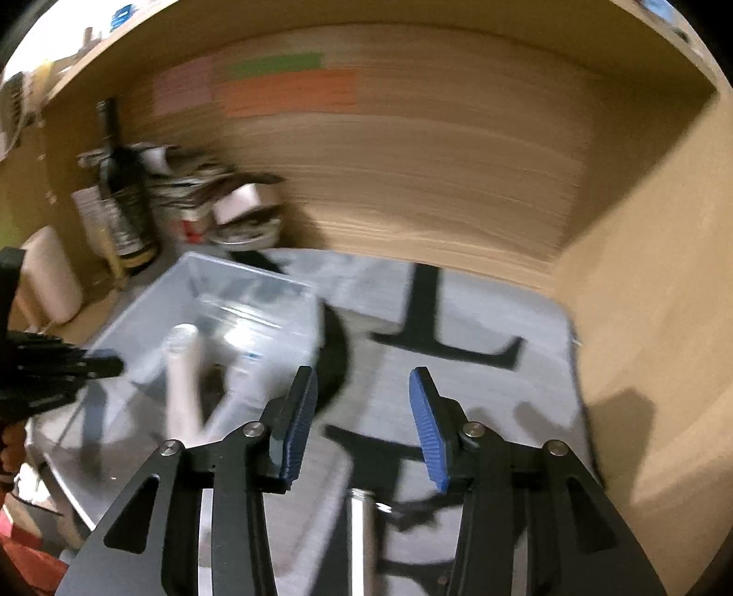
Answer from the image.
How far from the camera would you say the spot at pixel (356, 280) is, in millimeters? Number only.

362

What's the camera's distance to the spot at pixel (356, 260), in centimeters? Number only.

39.4

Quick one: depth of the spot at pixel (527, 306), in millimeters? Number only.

318

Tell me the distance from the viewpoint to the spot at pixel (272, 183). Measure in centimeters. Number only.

39.3

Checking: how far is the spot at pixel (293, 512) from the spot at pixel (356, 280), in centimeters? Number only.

27.1

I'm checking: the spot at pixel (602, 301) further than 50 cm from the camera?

nope

